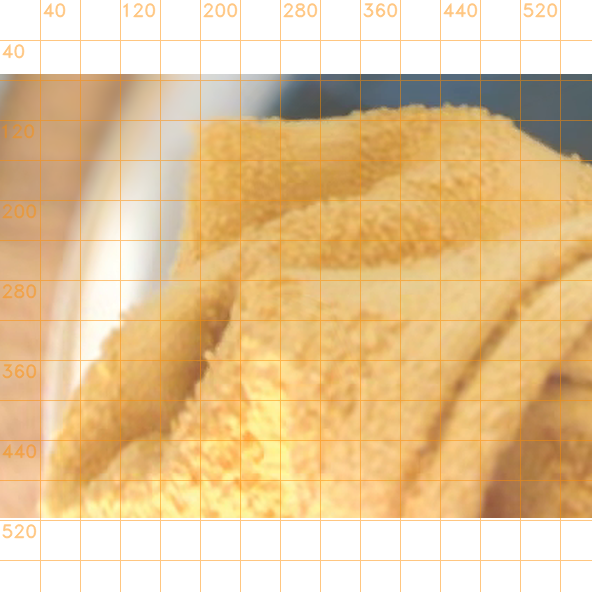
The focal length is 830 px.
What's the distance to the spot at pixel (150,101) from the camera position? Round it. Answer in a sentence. Looking through the camera, the spot at pixel (150,101) is about 18 cm away.
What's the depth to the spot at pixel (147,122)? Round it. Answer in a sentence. The z-distance from the camera to the spot at pixel (147,122) is 18 cm.
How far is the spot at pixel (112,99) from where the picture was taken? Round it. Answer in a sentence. The depth at the spot at pixel (112,99) is 19 cm.
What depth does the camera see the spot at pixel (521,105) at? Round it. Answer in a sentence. The distance between the lens and the spot at pixel (521,105) is 18 cm.
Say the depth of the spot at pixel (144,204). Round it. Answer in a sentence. By my estimate, the spot at pixel (144,204) is 18 cm from the camera.
